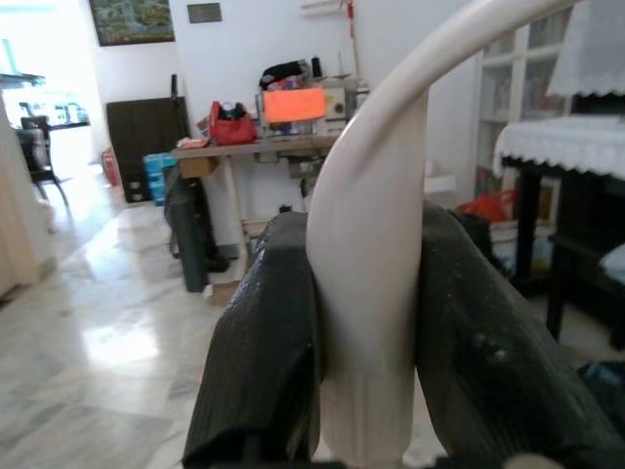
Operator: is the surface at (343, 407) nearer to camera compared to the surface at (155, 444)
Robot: yes
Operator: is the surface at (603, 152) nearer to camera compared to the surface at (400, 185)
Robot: no
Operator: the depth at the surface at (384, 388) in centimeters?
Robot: 7.7 cm
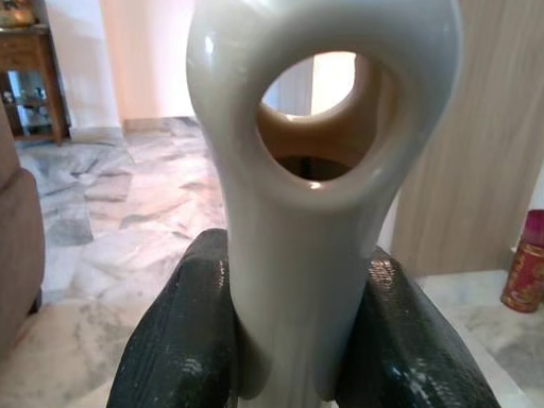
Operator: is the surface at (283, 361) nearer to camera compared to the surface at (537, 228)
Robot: yes
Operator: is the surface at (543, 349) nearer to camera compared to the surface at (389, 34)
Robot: no
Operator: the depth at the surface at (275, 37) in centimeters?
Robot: 6.4 cm
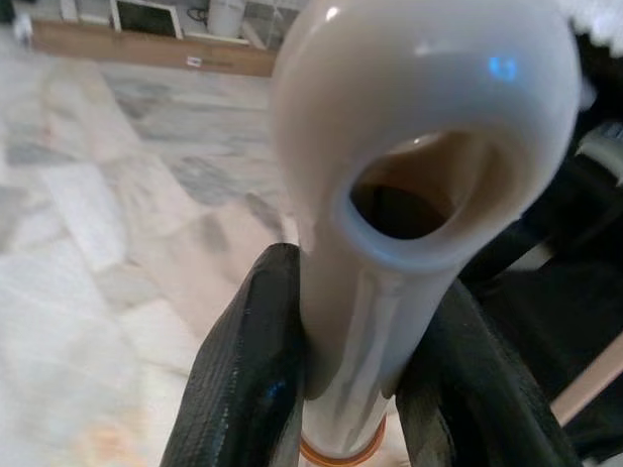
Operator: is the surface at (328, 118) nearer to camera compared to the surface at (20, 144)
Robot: yes
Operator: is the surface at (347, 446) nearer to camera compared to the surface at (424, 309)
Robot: no
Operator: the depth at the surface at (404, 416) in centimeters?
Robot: 7.5 cm
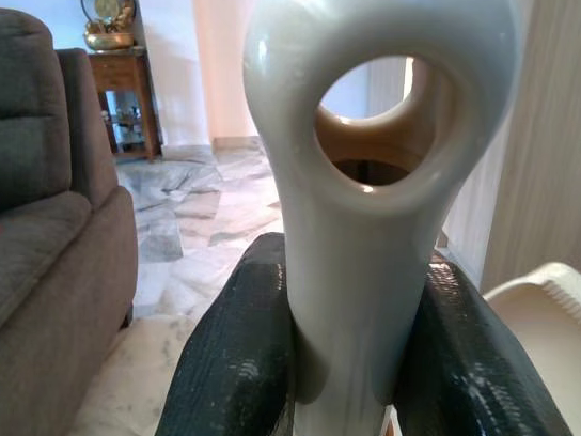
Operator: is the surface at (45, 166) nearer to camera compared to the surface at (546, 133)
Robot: yes
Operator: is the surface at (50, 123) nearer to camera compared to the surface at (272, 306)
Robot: no
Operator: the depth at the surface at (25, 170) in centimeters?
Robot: 91.3 cm
